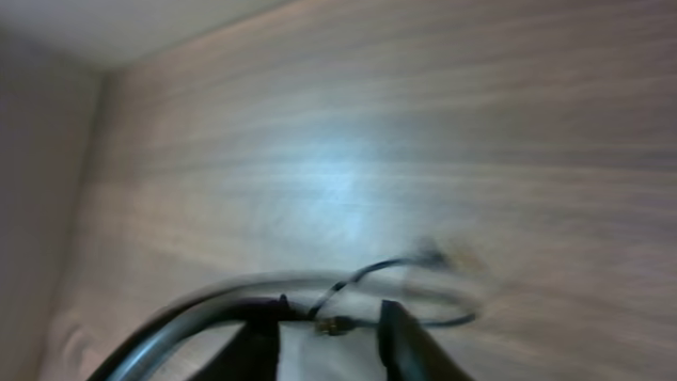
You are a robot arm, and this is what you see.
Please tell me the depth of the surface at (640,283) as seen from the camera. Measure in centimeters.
23.2

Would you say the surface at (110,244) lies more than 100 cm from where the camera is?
no

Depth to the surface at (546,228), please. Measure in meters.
0.268

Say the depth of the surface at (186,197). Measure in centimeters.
55.2

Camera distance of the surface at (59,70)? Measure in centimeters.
76.9

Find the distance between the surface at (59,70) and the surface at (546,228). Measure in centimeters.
98.5

